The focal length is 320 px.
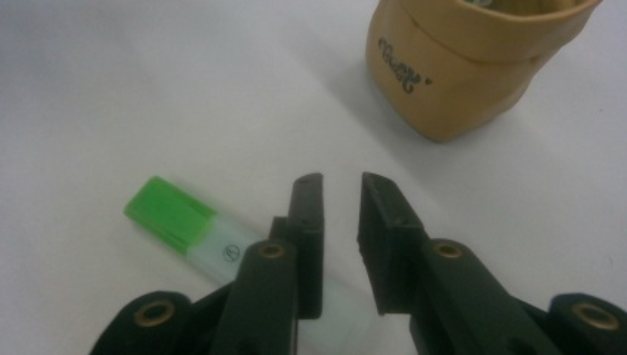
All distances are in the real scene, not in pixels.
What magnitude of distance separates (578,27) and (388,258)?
0.111 m

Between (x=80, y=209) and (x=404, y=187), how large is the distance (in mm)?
165

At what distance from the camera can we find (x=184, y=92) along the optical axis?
19.3 centimetres

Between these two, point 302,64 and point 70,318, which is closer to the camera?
point 70,318

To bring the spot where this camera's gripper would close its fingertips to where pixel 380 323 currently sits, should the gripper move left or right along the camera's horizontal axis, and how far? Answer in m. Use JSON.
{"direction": "right", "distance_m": 0.020}

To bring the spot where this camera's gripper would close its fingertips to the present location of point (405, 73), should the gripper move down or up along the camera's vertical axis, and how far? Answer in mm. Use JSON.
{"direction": "up", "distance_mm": 55}

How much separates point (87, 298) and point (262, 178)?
0.095m

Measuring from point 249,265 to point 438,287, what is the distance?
0.122 ft

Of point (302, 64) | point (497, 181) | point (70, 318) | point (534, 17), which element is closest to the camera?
point (534, 17)

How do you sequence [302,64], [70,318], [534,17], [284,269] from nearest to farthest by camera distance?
1. [284,269]
2. [534,17]
3. [70,318]
4. [302,64]

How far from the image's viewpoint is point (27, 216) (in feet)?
0.528

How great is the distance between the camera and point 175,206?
147mm

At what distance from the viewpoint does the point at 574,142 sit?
17.0 centimetres

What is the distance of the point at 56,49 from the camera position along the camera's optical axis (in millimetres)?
211

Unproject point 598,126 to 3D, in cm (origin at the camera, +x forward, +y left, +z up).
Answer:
(17.4, -15.5, 2.8)

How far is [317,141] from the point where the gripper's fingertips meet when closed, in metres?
0.069

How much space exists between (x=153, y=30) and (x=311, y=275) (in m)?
0.216

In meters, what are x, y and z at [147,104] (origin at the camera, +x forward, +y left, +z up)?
(0.190, 0.098, 0.043)

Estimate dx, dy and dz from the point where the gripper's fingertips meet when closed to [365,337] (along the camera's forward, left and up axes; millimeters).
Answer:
(21, -13, -60)

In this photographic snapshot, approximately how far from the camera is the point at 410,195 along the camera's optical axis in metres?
0.160

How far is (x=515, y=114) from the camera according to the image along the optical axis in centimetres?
17.9

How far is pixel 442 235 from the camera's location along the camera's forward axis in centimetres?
15.1

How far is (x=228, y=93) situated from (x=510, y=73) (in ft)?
0.473

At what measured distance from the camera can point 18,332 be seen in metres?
0.138

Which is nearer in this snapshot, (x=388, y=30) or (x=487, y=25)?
(x=487, y=25)

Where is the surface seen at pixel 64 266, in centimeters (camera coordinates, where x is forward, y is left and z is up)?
(15.0, 11.7, -4.2)

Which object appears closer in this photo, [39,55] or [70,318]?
[70,318]
